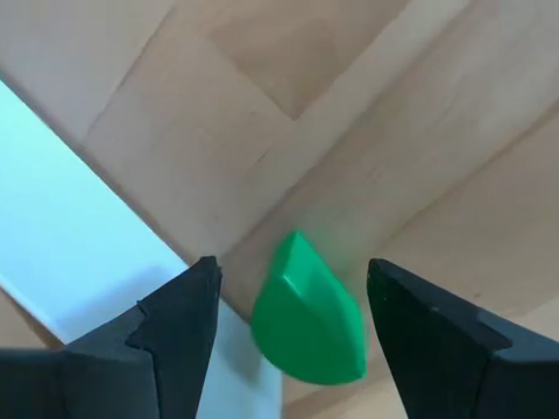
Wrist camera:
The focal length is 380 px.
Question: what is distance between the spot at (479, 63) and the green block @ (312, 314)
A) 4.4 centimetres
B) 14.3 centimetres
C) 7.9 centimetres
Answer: C

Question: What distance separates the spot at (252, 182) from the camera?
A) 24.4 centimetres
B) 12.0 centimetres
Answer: B

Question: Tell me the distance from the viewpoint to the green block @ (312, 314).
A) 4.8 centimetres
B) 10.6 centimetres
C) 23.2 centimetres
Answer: B

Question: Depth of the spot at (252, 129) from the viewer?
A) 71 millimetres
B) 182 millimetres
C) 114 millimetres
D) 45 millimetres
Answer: C

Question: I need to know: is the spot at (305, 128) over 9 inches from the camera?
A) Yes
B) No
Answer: B

